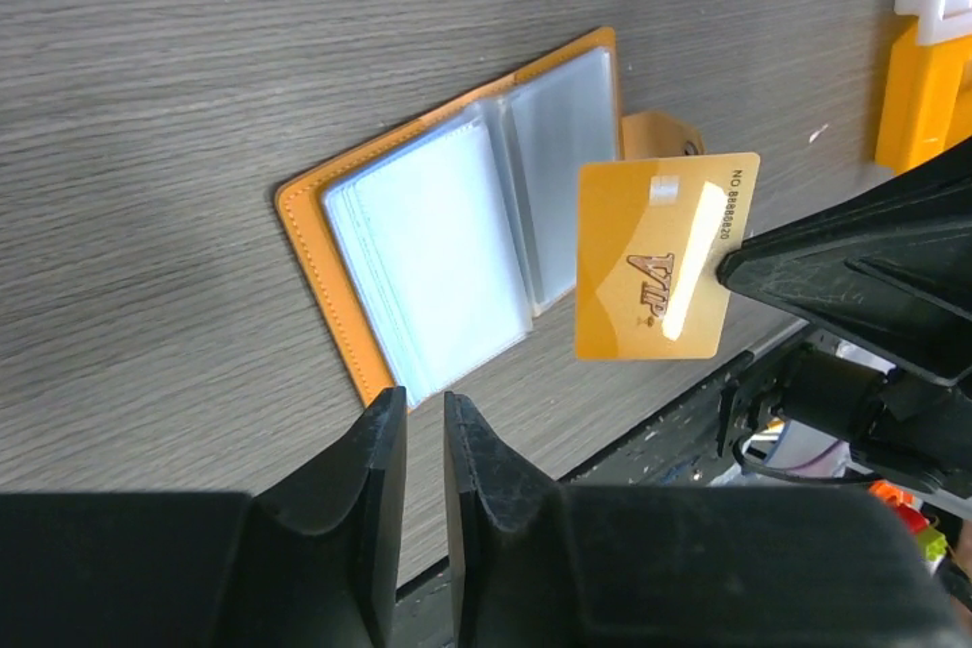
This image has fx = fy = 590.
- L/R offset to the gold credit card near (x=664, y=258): 82 mm right
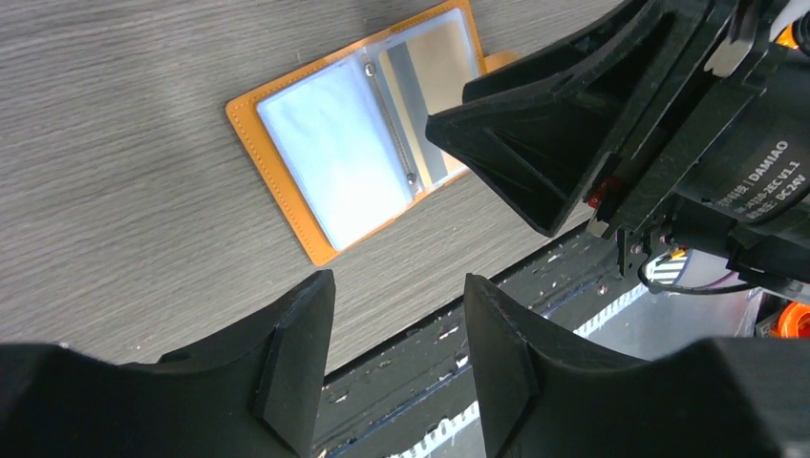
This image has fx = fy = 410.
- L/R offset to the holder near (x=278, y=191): 65 mm left
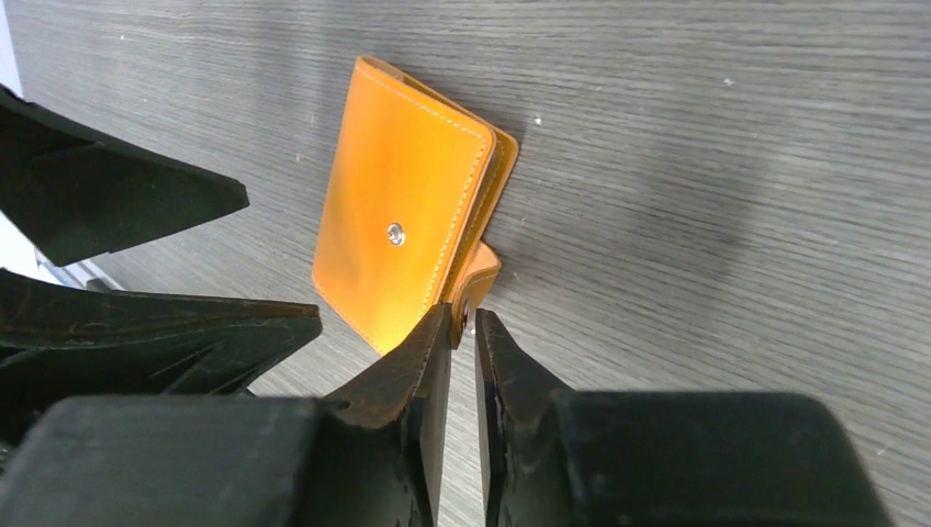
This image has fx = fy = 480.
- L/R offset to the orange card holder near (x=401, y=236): 22 mm left
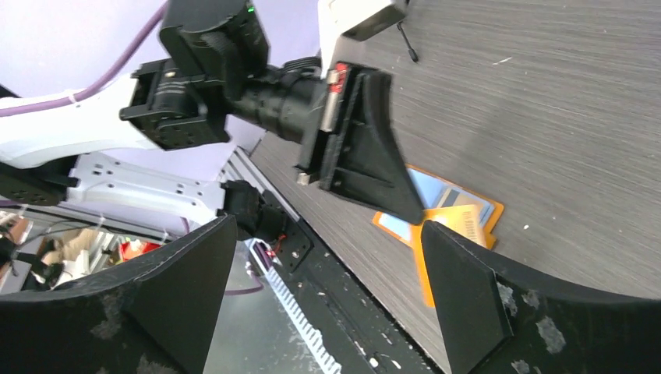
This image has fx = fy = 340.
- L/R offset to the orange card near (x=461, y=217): 99 mm right
